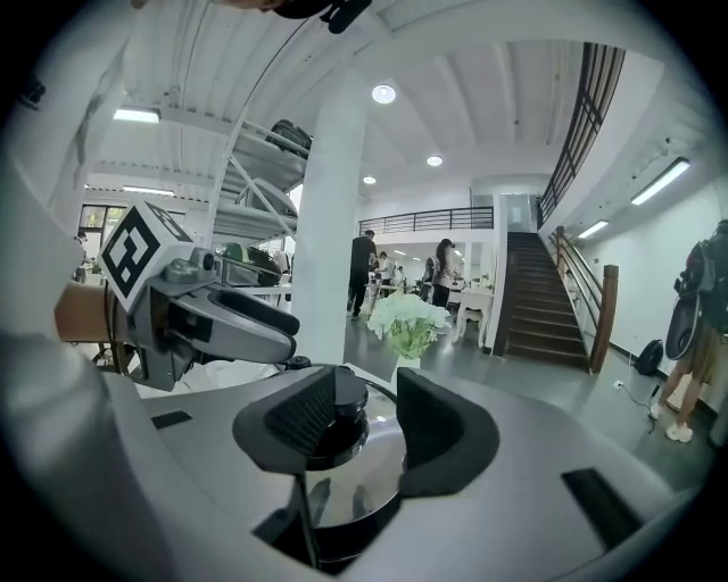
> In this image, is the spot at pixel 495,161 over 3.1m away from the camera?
Yes.
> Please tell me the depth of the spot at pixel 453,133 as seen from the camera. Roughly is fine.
4.4m.
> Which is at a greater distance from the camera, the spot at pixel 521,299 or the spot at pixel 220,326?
The spot at pixel 521,299.
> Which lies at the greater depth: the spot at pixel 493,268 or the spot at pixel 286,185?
The spot at pixel 493,268.
